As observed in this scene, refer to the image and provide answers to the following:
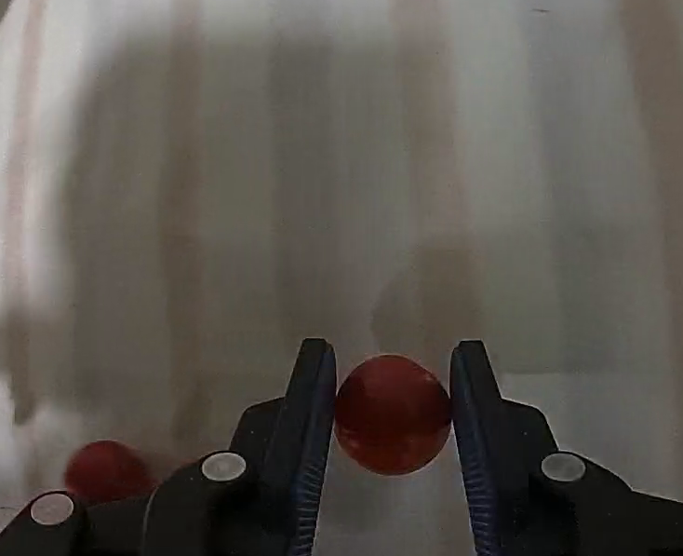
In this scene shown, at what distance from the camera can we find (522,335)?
0.142 metres

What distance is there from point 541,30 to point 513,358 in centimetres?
9.0

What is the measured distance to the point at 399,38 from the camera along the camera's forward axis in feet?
0.508

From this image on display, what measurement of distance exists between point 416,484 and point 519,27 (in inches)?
5.10

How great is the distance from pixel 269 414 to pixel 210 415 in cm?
8.0

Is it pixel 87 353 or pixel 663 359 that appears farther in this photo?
pixel 87 353

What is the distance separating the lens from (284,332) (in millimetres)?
162

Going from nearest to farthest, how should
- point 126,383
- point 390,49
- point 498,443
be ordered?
point 498,443 < point 390,49 < point 126,383

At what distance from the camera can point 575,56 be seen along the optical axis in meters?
0.139

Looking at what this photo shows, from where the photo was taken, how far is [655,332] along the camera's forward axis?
13.1cm

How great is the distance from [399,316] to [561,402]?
1.91 inches

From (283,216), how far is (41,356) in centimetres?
11.0

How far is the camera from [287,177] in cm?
16.3

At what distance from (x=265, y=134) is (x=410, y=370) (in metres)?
0.086

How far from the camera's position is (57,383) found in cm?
18.9

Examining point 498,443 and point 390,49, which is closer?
point 498,443

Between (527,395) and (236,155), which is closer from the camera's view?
(527,395)

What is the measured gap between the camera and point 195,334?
17.1 centimetres

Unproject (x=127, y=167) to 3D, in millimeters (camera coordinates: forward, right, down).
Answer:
(182, -73, -36)

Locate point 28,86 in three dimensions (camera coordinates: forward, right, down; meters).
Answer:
(0.202, -0.131, -0.074)

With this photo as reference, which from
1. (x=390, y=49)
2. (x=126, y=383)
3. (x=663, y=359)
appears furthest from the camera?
(x=126, y=383)

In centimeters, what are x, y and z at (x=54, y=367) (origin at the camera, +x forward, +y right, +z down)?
(19.0, -10.4, 3.5)

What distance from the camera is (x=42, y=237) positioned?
19.4 cm
